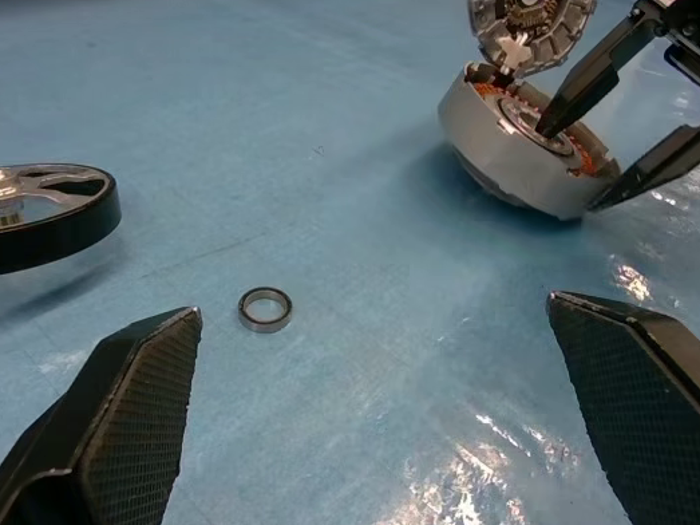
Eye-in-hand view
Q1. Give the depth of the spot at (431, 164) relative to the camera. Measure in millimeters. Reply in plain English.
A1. The spot at (431, 164) appears at a camera distance of 322mm.

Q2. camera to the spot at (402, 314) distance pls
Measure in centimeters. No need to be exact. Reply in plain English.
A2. From the viewpoint of this photo, the spot at (402, 314) is 23cm away.

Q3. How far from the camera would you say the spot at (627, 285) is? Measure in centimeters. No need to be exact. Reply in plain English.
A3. In camera coordinates, the spot at (627, 285) has a depth of 26cm.

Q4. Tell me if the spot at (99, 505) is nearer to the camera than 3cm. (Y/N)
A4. N

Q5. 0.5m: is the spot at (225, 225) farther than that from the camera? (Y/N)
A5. N

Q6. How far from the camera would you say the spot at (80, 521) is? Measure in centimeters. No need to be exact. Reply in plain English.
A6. The distance between the lens and the spot at (80, 521) is 6cm.

